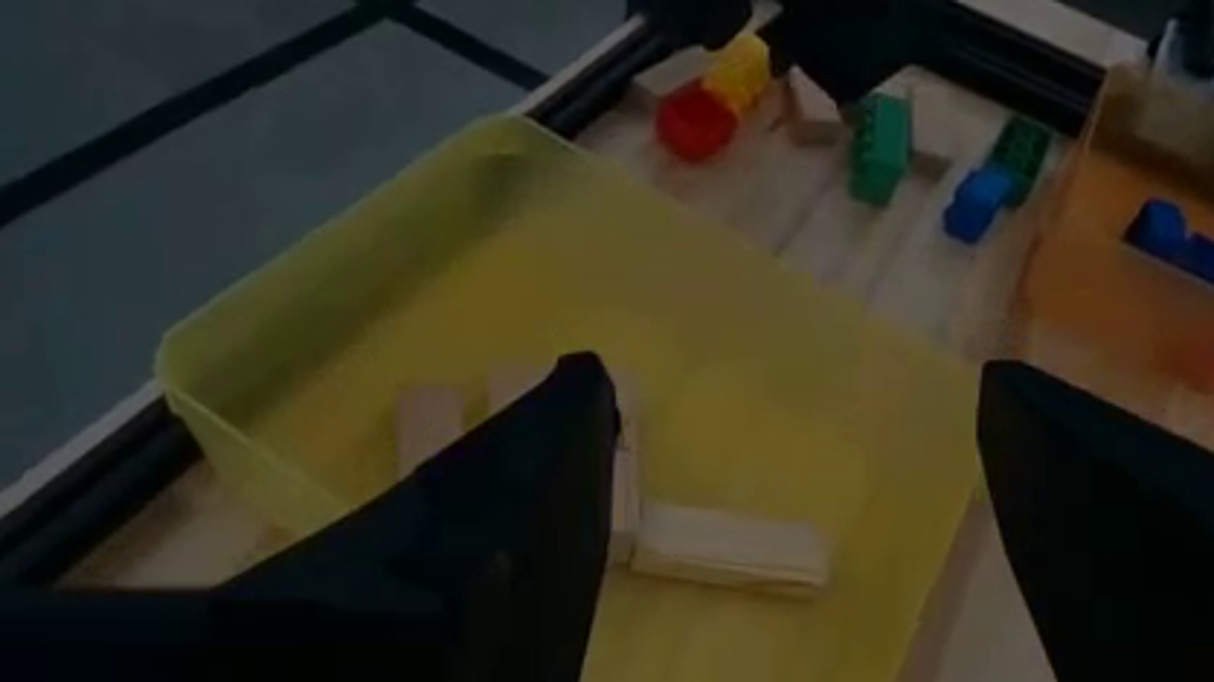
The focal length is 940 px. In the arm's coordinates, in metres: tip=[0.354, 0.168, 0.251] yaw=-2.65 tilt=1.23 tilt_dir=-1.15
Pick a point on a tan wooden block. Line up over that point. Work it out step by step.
Tan wooden block: pixel (715, 547)
Going straight down, the gripper lands: below the image
Error right in the image: about 0.031 m
Error up in the image: about 0.123 m
Image right, in the arm's axes = (cos(yaw), sin(yaw)) = (cos(-2.65), sin(-2.65)) = (-0.882, -0.472)
Image up, in the arm's axes = (-sin(yaw), cos(yaw)) = (0.472, -0.882)
Move = error right * image right + error up * image up = 0.031 * (-0.882, -0.472) + 0.123 * (0.472, -0.882) = (0.031, -0.123) m
Goal = tip + move = (0.354, 0.168) + (0.031, -0.123) = (0.385, 0.045) m
Distance to move = sqrt(0.031^2 + (-0.123)^2) = 0.127 m
Lined up already (within 0.02 m)? 0.127 >= 0.02, so no
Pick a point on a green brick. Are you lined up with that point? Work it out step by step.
Green brick: pixel (878, 155)
Going straight down, the gripper lands: below the image
Error right in the image: about 0.115 m
Error up in the image: about 0.361 m
Image right, in the arm's axes = (cos(yaw), sin(yaw)) = (cos(-2.65), sin(-2.65)) = (-0.882, -0.472)
Image up, in the arm's axes = (-sin(yaw), cos(yaw)) = (0.472, -0.882)
Move = error right * image right + error up * image up = 0.115 * (-0.882, -0.472) + 0.361 * (0.472, -0.882) = (0.069, -0.373) m
Goal = tip + move = (0.354, 0.168) + (0.069, -0.373) = (0.423, -0.205) m
Distance to move = sqrt(0.069^2 + (-0.373)^2) = 0.379 m
Lined up (within 0.02 m)? 0.379 >= 0.02, so no
